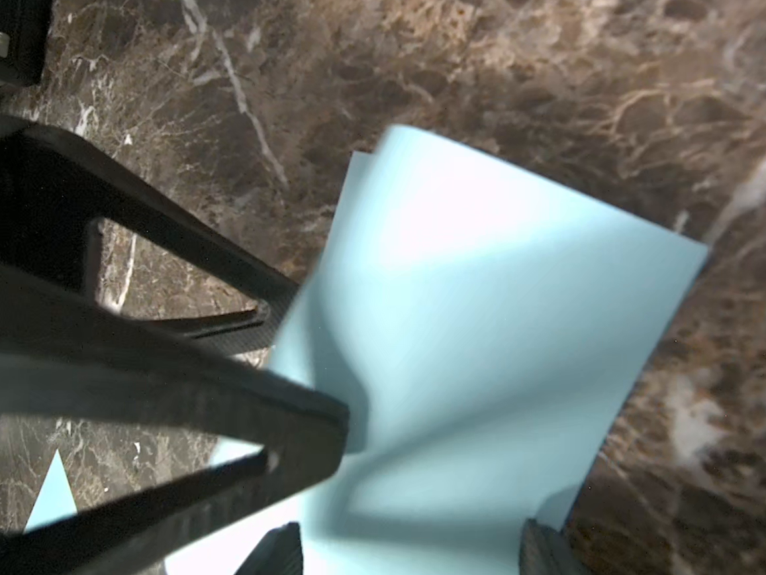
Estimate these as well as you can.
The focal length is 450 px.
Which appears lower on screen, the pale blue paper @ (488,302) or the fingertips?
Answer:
the fingertips
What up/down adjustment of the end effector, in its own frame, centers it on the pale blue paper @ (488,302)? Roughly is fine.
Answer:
4 centimeters up
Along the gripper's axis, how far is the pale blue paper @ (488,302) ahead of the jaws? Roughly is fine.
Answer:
3 centimeters
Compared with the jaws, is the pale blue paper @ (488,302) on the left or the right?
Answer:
right
